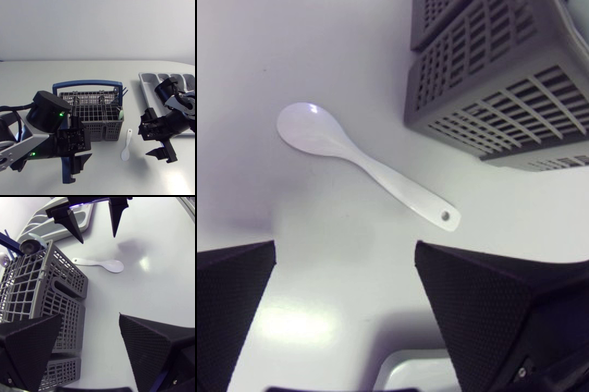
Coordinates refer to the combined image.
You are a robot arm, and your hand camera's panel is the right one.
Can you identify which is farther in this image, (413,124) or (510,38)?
(413,124)

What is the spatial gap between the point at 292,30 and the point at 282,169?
0.09 m

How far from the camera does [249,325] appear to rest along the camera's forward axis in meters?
0.07

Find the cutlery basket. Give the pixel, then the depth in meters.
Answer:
[511, 75], 0.074 meters

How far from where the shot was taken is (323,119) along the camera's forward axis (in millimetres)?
134

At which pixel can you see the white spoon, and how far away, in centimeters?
[309, 131], 13.1 centimeters

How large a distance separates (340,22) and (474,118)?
4.46 inches

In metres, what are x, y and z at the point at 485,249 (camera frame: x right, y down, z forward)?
(0.074, 0.042, 0.182)

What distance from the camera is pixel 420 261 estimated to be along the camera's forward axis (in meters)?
0.10

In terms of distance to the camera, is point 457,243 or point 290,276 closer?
point 290,276

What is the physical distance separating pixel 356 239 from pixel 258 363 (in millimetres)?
107

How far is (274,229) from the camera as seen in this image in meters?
0.12

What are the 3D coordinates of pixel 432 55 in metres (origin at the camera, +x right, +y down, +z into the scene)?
(0.026, -0.080, 0.126)

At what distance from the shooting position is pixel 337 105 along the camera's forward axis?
0.14 metres

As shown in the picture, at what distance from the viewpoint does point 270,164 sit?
122 millimetres

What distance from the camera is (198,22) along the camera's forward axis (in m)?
0.10

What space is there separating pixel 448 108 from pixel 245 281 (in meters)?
0.11

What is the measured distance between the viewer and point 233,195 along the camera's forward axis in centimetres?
11.4

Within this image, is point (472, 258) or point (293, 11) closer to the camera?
point (472, 258)
